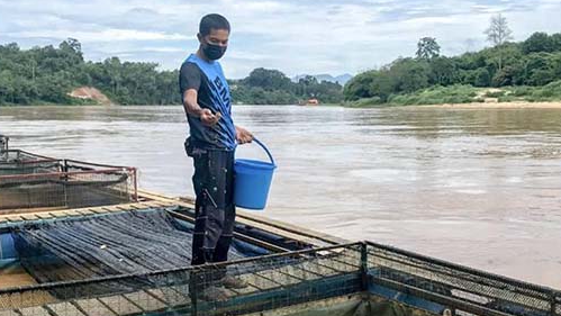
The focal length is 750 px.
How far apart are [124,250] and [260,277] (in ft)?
5.47

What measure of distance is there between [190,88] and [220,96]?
235 mm

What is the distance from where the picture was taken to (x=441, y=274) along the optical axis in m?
4.63

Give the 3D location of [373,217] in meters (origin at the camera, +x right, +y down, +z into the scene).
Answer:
(1.35, 0.86, 10.77)

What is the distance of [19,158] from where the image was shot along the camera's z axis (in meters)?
11.4

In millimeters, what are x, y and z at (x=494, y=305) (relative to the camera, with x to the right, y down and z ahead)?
(1217, 839, 4199)

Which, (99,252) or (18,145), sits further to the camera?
(18,145)

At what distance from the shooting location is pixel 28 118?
59.7 meters

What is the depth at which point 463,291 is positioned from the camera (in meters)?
4.39

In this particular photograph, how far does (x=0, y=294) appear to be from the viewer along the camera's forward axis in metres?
4.16

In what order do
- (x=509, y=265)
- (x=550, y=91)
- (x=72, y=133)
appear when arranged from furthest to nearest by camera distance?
1. (x=550, y=91)
2. (x=72, y=133)
3. (x=509, y=265)

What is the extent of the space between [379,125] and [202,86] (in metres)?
39.1

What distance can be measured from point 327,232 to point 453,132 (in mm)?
24312

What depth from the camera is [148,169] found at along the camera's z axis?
18.7 meters

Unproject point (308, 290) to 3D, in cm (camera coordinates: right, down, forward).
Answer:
(18, 86, 480)

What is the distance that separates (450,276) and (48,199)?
5592 millimetres

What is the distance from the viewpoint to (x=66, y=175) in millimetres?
8530

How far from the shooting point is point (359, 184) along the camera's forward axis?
578 inches

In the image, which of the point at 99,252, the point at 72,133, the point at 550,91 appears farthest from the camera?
the point at 550,91

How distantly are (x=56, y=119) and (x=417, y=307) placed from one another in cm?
5658

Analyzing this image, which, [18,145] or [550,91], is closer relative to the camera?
[18,145]

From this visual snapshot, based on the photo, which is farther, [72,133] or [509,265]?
[72,133]

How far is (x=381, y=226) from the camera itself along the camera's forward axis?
10.00 metres
